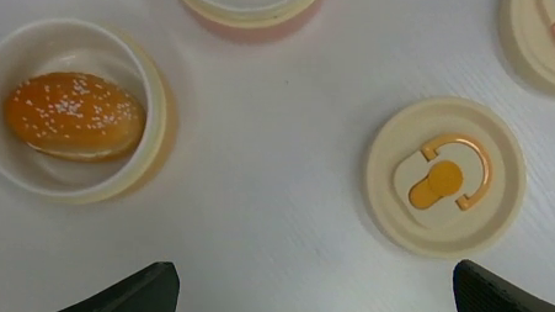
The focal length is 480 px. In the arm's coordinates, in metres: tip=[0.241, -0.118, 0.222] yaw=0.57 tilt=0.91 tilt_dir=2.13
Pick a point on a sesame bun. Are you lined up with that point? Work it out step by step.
Sesame bun: pixel (75, 117)
Spot straight below the gripper: (314, 248)
Error right in the image ~ -0.140 m
Error up in the image ~ 0.082 m
Image right, in the arm's axes = (cos(yaw), sin(yaw)) = (cos(0.57), sin(0.57)) = (0.842, 0.540)
Image up, in the arm's axes = (-sin(yaw), cos(yaw)) = (-0.540, 0.842)
Move = error right * image right + error up * image up = -0.140 * (0.842, 0.540) + 0.082 * (-0.540, 0.842) = (-0.162, -0.007) m
Goal = tip + move = (0.241, -0.118) + (-0.162, -0.007) = (0.079, -0.125) m
Distance to move = sqrt((-0.162)**2 + (-0.007)**2) = 0.162 m
Lined up (within 0.02 m)? 0.162 >= 0.02, so no
